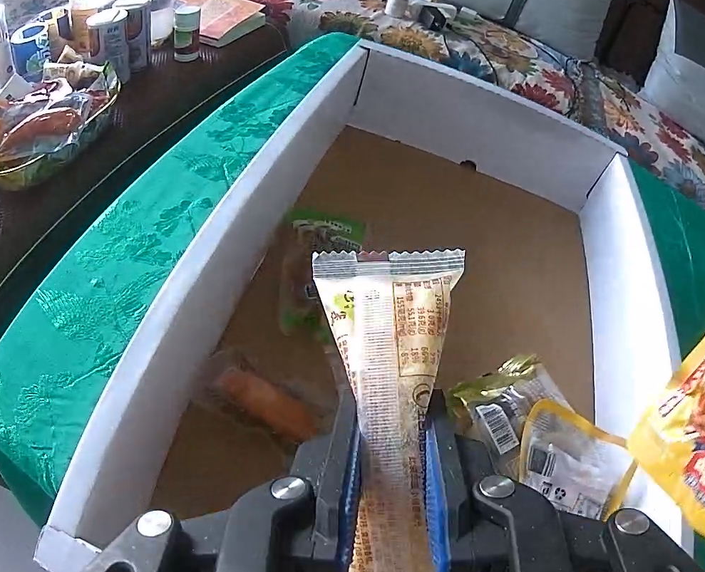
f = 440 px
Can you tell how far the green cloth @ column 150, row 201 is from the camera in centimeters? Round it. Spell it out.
thirty-six centimetres
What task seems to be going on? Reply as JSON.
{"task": "picking up or sorting packaged snacks in a cardboard box"}
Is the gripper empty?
No, it is holding a long wrapped packet.
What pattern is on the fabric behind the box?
It has a colourful floral pattern.
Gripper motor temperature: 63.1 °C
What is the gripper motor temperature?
63.1 °C
